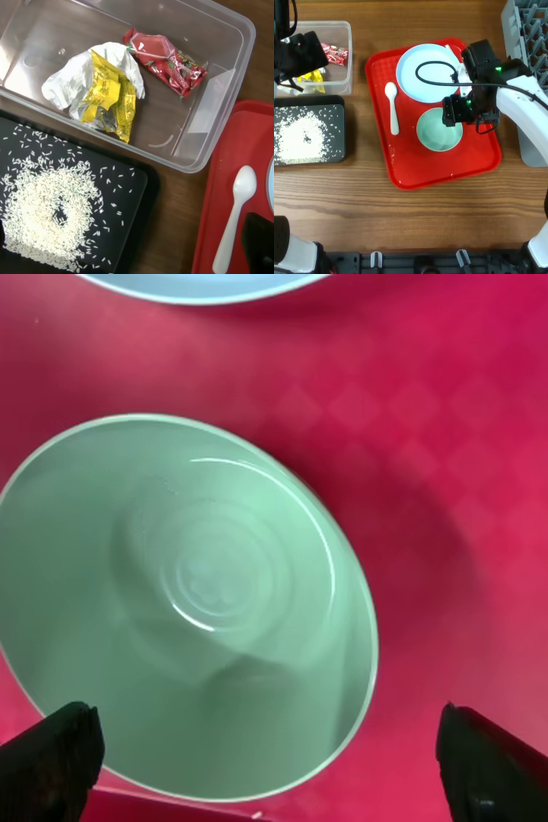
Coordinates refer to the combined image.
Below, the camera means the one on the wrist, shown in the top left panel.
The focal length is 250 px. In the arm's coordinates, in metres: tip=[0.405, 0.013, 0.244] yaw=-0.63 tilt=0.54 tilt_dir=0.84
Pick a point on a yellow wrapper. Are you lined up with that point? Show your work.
Yellow wrapper: pixel (111, 96)
Going straight down, the gripper lands at: (112, 175)
Offset right in the picture ~ -0.003 m
Offset up in the picture ~ 0.099 m
Picture right, in the arm's axes = (cos(yaw), sin(yaw)) = (cos(-0.63), sin(-0.63)) = (0.808, -0.589)
Picture up, in the arm's axes = (-sin(yaw), cos(yaw)) = (0.589, 0.808)
Move = offset right * picture right + offset up * picture up = -0.003 * (0.808, -0.589) + 0.099 * (0.589, 0.808) = (0.056, 0.082) m
New position = tip + move = (0.405, 0.013) + (0.056, 0.082) = (0.461, 0.095) m
Length of the move = sqrt(0.056**2 + 0.082**2) = 0.099 m
Lined up (within 0.02 m)? 0.099 >= 0.02, so no
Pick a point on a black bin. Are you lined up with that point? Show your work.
Black bin: pixel (131, 182)
Going straight down, the gripper lands at: (112, 175)
Offset right in the picture ~ 0.028 m
Offset up in the picture ~ -0.011 m
Picture right, in the arm's axes = (cos(yaw), sin(yaw)) = (cos(-0.63), sin(-0.63)) = (0.808, -0.589)
Picture up, in the arm's axes = (-sin(yaw), cos(yaw)) = (0.589, 0.808)
Move = offset right * picture right + offset up * picture up = 0.028 * (0.808, -0.589) + (-0.011) * (0.589, 0.808) = (0.016, -0.025) m
New position = tip + move = (0.405, 0.013) + (0.016, -0.025) = (0.421, -0.012) m
Length of the move = sqrt(0.016**2 + (-0.025)**2) = 0.030 m
Lined up (within 0.02 m)? 0.030 >= 0.02, so no
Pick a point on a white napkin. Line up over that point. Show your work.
White napkin: pixel (63, 84)
Going straight down, the gripper lands at: (112, 175)
Offset right in the picture ~ -0.065 m
Offset up in the picture ~ 0.118 m
Picture right, in the arm's axes = (cos(yaw), sin(yaw)) = (cos(-0.63), sin(-0.63)) = (0.808, -0.589)
Picture up, in the arm's axes = (-sin(yaw), cos(yaw)) = (0.589, 0.808)
Move = offset right * picture right + offset up * picture up = -0.065 * (0.808, -0.589) + 0.118 * (0.589, 0.808) = (0.017, 0.134) m
New position = tip + move = (0.405, 0.013) + (0.017, 0.134) = (0.422, 0.147) m
Length of the move = sqrt(0.017**2 + 0.134**2) = 0.135 m
Already lined up (within 0.02 m)? 0.135 >= 0.02, so no
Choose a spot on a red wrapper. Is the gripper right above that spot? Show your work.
Red wrapper: pixel (166, 62)
Going straight down, the gripper lands at: (112, 175)
Offset right in the picture ~ 0.070 m
Offset up in the picture ~ 0.155 m
Picture right, in the arm's axes = (cos(yaw), sin(yaw)) = (cos(-0.63), sin(-0.63)) = (0.808, -0.589)
Picture up, in the arm's axes = (-sin(yaw), cos(yaw)) = (0.589, 0.808)
Move = offset right * picture right + offset up * picture up = 0.070 * (0.808, -0.589) + 0.155 * (0.589, 0.808) = (0.148, 0.084) m
New position = tip + move = (0.405, 0.013) + (0.148, 0.084) = (0.553, 0.097) m
Length of the move = sqrt(0.148**2 + 0.084**2) = 0.170 m
Lined up (within 0.02 m)? 0.170 >= 0.02, so no
